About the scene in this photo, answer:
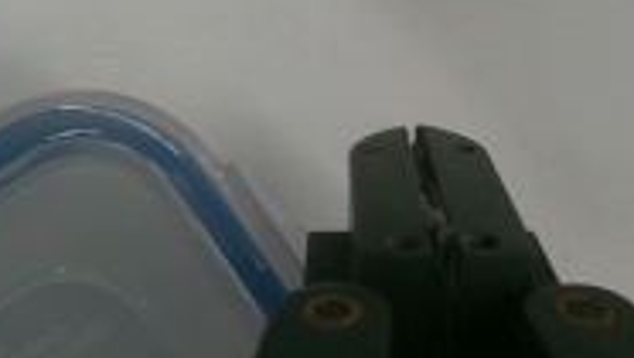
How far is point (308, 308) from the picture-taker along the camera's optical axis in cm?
7.4

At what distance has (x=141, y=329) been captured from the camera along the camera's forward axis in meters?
0.144

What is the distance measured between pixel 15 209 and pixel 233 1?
2.27 inches

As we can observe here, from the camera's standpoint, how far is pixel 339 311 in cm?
7.5

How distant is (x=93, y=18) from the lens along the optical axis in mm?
145

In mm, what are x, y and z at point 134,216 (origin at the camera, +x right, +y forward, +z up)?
(-35, 144, -7)

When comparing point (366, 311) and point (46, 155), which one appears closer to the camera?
point (366, 311)

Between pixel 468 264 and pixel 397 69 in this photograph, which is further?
pixel 397 69

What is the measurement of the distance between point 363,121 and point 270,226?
28mm

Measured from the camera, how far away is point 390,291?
79 millimetres

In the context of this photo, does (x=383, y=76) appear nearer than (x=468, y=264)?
No

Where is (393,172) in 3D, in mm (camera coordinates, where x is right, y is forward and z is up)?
(10, 99, 1)

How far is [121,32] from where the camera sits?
0.477 feet

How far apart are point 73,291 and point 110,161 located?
25 millimetres

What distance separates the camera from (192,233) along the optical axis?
146mm

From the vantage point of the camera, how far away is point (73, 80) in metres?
0.144

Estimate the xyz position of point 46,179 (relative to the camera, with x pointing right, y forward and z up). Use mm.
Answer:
(-51, 142, 0)

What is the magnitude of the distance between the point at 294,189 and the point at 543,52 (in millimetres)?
60

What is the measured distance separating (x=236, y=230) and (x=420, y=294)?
2.85 inches

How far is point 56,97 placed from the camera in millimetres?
144
